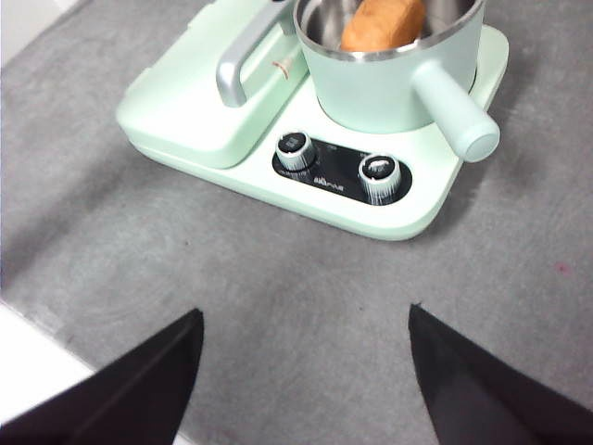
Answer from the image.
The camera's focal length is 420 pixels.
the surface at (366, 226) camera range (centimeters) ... 33.9
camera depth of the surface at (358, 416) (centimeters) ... 31.2
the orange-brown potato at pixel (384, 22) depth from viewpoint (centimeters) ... 33.4
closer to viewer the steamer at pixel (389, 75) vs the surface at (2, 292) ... steamer at pixel (389, 75)
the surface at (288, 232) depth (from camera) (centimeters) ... 41.4
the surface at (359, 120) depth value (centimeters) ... 37.1
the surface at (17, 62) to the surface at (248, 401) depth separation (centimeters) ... 41.9
